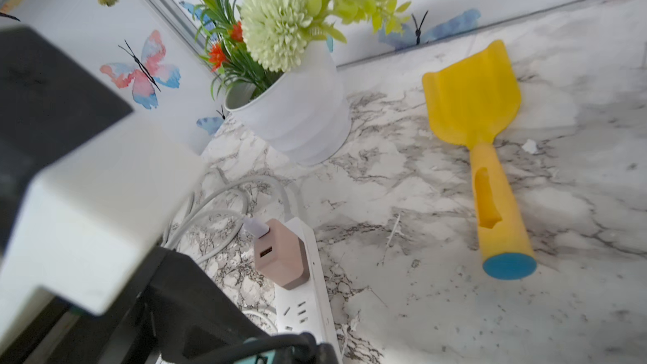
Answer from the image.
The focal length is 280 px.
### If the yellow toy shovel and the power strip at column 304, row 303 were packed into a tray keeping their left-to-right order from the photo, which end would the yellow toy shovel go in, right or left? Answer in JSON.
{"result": "right"}

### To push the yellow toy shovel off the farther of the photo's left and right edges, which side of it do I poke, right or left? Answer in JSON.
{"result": "right"}

